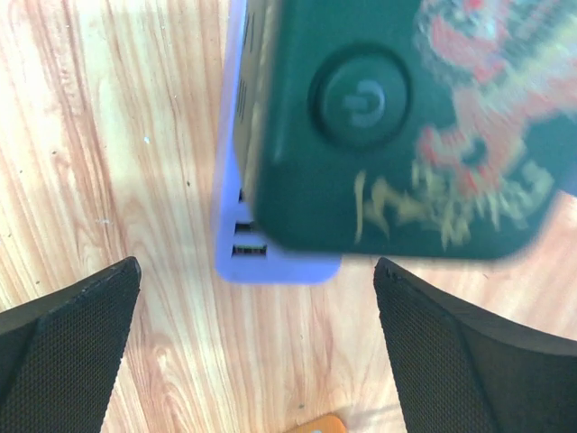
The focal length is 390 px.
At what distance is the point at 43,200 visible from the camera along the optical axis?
14.5 cm

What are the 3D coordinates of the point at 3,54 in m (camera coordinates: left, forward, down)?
(0.091, 0.118, -0.052)

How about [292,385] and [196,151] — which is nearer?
[196,151]

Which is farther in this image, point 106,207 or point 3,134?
point 106,207

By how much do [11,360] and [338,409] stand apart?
0.222 meters

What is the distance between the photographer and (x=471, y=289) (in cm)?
21.9

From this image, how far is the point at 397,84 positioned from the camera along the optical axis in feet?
0.181

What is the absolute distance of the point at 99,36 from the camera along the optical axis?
12.2 cm

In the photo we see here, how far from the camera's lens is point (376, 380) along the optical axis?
245 mm

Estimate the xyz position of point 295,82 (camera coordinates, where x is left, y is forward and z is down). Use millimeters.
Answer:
(-1, 52, -18)

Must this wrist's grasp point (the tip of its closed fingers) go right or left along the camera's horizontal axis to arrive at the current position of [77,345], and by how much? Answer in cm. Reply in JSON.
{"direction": "left", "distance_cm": 4.3}

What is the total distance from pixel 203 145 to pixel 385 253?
99 millimetres

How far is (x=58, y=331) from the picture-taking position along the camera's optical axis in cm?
9.0

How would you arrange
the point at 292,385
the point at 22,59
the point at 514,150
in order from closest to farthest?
1. the point at 514,150
2. the point at 22,59
3. the point at 292,385

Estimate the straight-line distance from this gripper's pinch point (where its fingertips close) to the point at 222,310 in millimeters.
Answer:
55

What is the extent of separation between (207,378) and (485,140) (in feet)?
0.650

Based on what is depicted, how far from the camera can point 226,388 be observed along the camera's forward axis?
0.221 meters

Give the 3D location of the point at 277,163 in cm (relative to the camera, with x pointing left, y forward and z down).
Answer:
(0.2, 5.9, -0.8)

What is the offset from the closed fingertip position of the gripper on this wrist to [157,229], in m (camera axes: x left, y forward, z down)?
(0.043, 0.012, -0.013)

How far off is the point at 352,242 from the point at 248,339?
154mm

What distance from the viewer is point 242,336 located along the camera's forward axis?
20.2cm

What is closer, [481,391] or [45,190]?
[481,391]

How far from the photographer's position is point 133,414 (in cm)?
21.8

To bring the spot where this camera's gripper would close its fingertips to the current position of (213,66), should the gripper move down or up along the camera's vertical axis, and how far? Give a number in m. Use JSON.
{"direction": "up", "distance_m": 0.071}

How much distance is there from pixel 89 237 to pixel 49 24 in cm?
8.0

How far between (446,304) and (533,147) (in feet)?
0.154

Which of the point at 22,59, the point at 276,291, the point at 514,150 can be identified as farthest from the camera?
the point at 276,291
